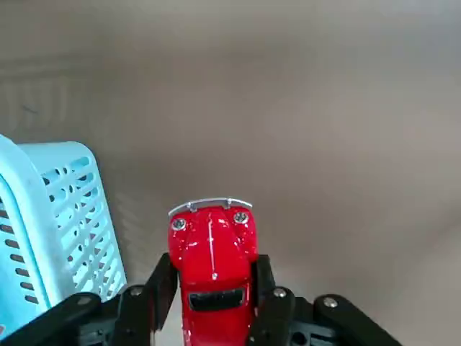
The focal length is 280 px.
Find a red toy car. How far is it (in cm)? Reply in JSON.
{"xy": [212, 231], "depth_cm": 13.4}
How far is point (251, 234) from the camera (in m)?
0.138
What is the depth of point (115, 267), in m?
0.352
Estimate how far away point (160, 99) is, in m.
0.334
